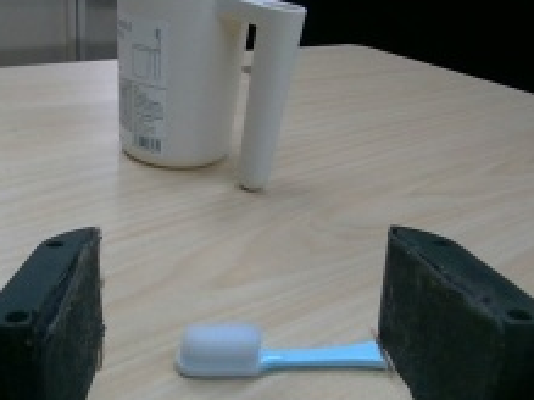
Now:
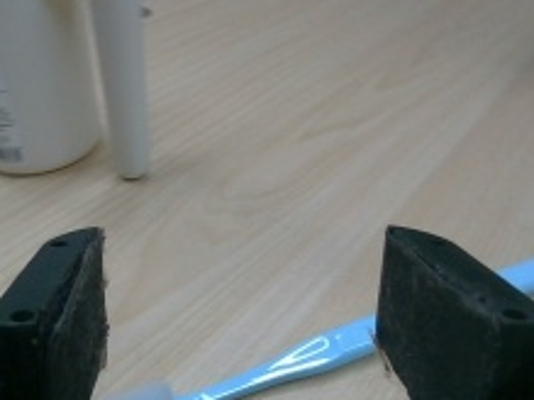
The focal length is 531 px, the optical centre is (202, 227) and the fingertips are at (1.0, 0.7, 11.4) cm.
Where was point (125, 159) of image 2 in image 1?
[248, 171]
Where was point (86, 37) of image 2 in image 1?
[244, 61]
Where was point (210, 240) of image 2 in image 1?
[311, 249]
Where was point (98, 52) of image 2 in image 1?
[253, 70]
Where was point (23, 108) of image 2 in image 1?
[174, 107]
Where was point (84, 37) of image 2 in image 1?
[241, 61]
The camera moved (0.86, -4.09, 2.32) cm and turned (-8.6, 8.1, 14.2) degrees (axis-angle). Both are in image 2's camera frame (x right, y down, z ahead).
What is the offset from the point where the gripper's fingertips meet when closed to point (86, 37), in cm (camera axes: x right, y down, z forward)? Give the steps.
Match in image 1: (244, 61)
Lens distortion: small
Without the rotation = (244, 61) rotated by (8.6, -8.1, -14.2) degrees = (115, -28)
Parallax in y = -28 - 37 = -65 px
Pixels from centre = -28 - 227 = -255 px
Depth = (focal length * move down - pixels from centre * move ahead) / parallax = (531 * (-4.09) - (-255) * 2.32) / (-65) = (-2171.79 - (-591.6)) / (-65) = -1580.19 / (-65) = 24.3 cm
Right of the camera = (x - centre x) * depth / focal length = (86 - 202) * 24.3 / 531 = -5.3 cm
Down from the camera = (y - centre y) * depth / focal length = (37 - 227) * 24.3 / 531 = -8.7 cm
From the fingertips = (right, down, depth) - fingertips = (-5.3, -8.7, 24.3) - (1.0, 0.7, 11.4) = (-6.3, -9.4, 12.9) cm
Between the fingers? no
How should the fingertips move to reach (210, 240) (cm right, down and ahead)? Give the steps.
Match in image 1: (311, 249)
Lens distortion: small
Without the rotation = (311, 249) rotated by (8.6, -8.1, -14.2) degrees = (228, 152)
Parallax in y = 152 - 240 = -88 px
Pixels from centre = 152 - 227 = -75 px
Depth = (focal length * move down - pixels from centre * move ahead) / parallax = (531 * (-4.09) - (-75) * 2.32) / (-88) = (-2171.79 - (-174)) / (-88) = -1997.79 / (-88) = 22.7 cm
Right of the camera = (x - centre x) * depth / focal length = (210 - 202) * 22.7 / 531 = 0.3 cm
Down from the camera = (y - centre y) * depth / focal length = (240 - 227) * 22.7 / 531 = 0.6 cm
From the fingertips = (right, down, depth) - fingertips = (0.3, 0.6, 22.7) - (1.0, 0.7, 11.4) = (-0.7, -0.1, 11.3) cm
Between the fingers? no
